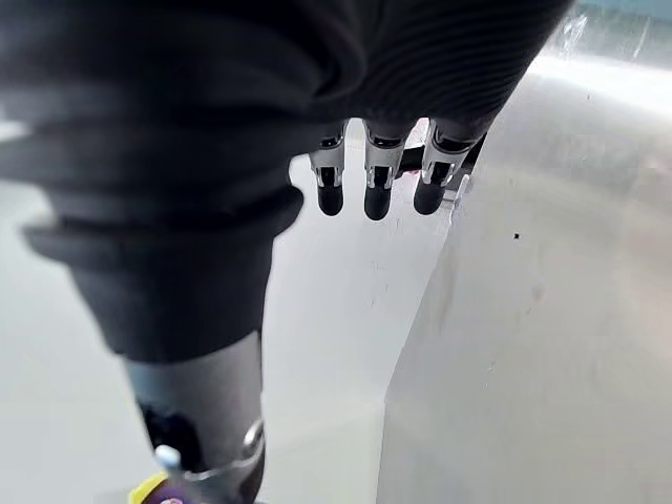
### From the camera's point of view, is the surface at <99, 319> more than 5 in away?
nope

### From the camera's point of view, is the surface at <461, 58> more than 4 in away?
nope

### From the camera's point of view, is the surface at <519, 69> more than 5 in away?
nope

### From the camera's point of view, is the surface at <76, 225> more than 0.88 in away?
yep

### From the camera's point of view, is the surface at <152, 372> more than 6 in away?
nope

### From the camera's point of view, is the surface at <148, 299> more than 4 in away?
nope

